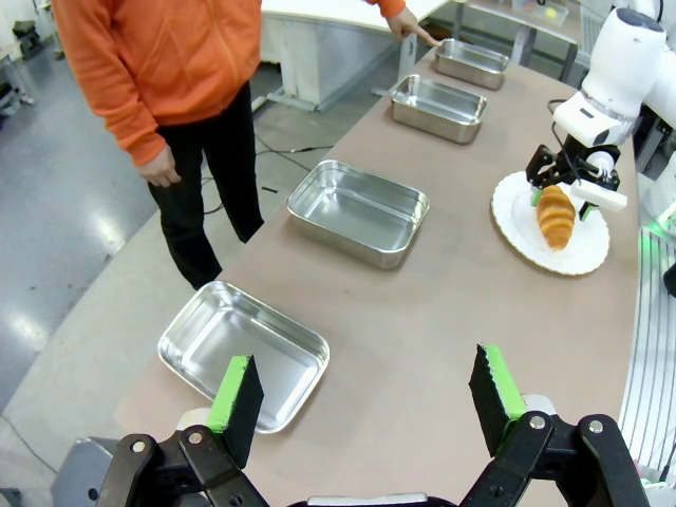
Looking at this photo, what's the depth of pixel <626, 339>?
45.4 cm
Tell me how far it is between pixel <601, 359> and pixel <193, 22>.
88.0 cm
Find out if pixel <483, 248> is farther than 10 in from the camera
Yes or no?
yes
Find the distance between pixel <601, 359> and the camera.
44.0 cm
